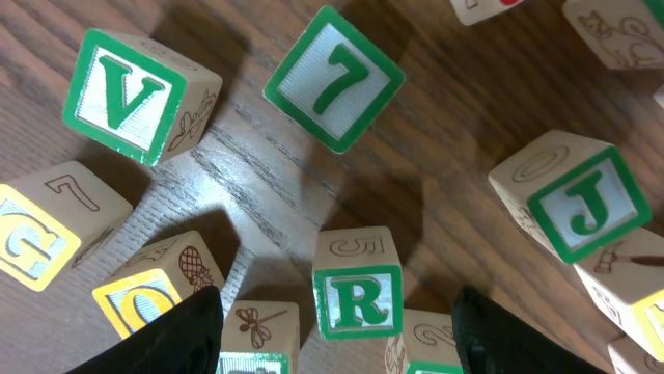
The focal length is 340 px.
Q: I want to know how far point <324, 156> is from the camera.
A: 13.1 centimeters
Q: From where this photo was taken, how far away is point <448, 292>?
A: 14.9 centimeters
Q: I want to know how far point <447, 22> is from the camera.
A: 11.5 centimeters
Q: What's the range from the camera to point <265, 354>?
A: 12.5 centimeters
